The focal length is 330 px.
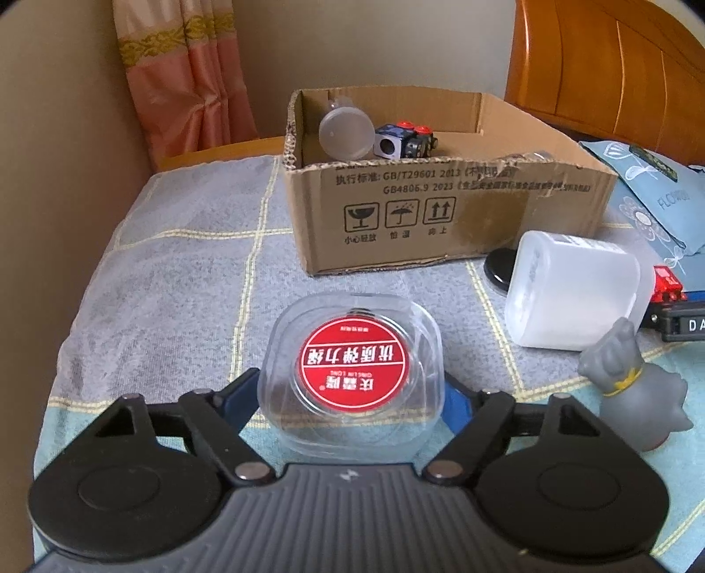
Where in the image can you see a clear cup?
(346,132)

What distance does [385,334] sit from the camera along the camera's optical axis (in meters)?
0.13

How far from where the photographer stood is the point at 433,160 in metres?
0.17

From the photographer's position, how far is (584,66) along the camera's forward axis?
537mm

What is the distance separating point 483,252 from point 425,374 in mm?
135

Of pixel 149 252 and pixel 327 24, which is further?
pixel 327 24

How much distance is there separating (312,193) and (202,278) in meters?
0.10

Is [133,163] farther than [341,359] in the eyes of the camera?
Yes

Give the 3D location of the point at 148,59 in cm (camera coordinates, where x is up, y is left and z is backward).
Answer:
(42.8, 36.5, -39.2)

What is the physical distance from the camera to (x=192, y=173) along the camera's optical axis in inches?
12.92

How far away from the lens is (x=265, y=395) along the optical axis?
0.12 metres

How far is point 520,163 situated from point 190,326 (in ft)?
0.75

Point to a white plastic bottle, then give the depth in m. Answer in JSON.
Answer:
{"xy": [573, 291], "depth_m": 0.136}

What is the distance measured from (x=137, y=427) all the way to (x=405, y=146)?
305mm

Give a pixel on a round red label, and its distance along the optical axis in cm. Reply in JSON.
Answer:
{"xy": [354, 369], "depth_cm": 12.4}

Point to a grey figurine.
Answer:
(635, 388)

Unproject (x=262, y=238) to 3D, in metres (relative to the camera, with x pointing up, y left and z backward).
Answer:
(0.044, 0.067, -0.244)

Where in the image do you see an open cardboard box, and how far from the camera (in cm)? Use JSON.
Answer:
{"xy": [441, 212], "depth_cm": 19.1}

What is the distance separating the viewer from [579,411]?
72mm

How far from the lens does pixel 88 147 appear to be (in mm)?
387

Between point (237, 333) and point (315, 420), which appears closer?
point (315, 420)

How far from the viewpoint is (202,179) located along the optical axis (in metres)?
0.31
